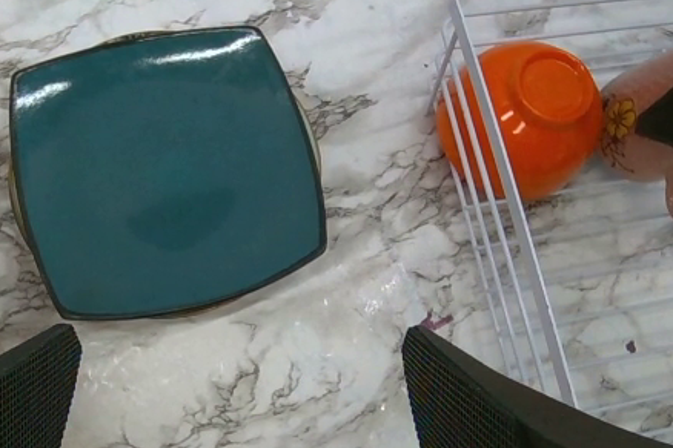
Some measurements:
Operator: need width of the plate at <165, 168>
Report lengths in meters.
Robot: approximately 0.19 meters
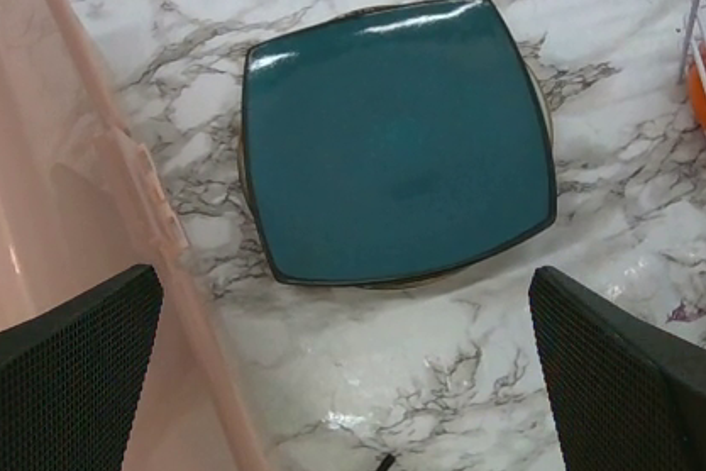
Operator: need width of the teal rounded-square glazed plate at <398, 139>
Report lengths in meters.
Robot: approximately 0.20 meters
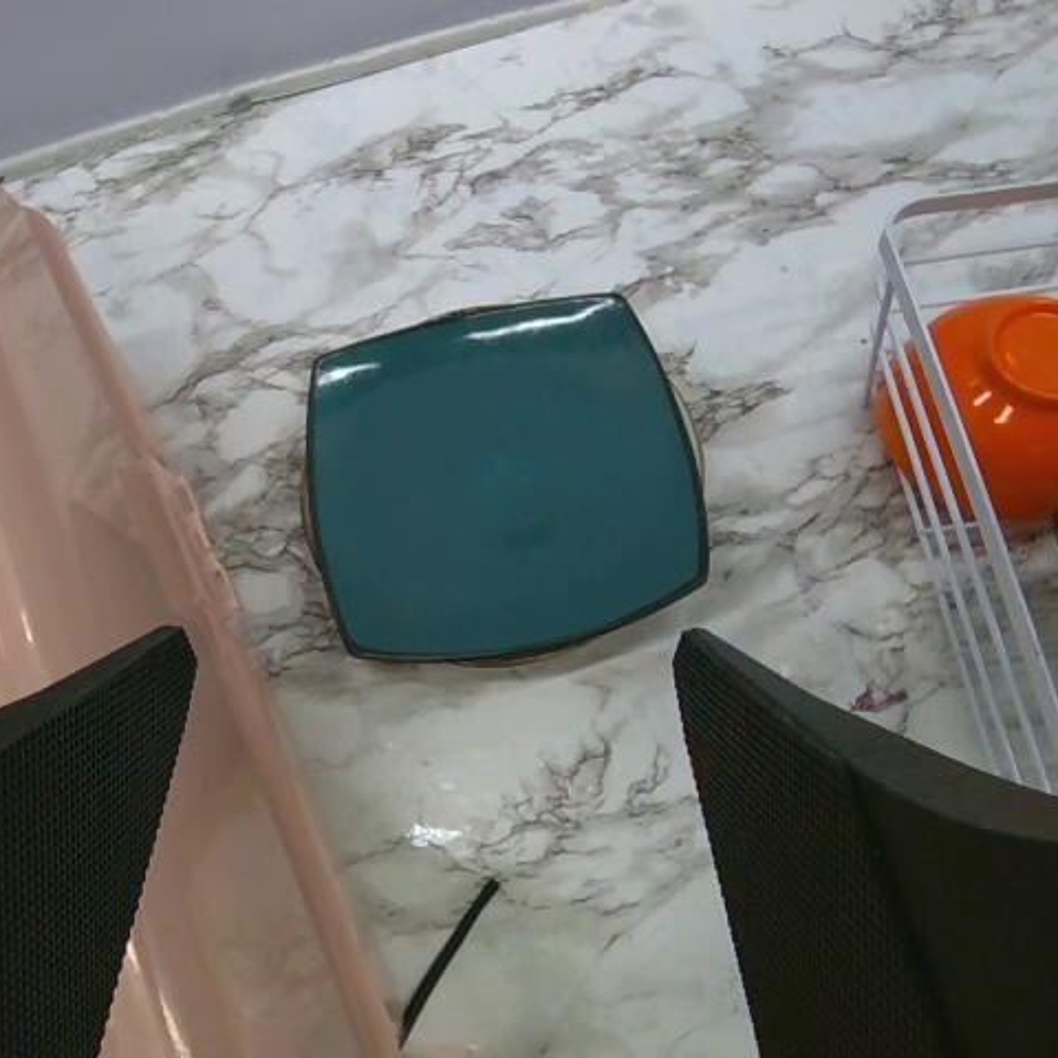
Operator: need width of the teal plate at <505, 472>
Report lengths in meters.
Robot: approximately 0.19 meters
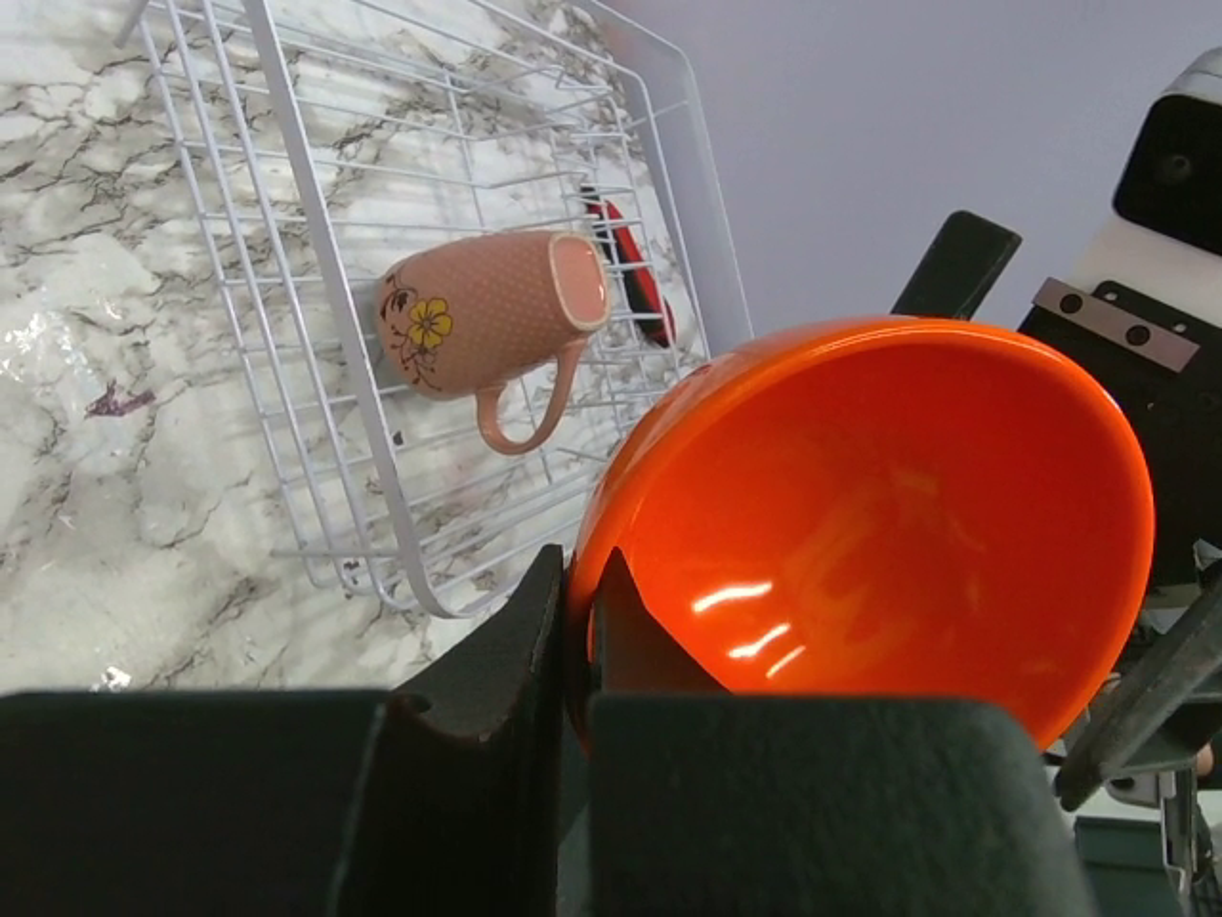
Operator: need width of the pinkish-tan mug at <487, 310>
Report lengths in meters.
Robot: approximately 0.11 meters
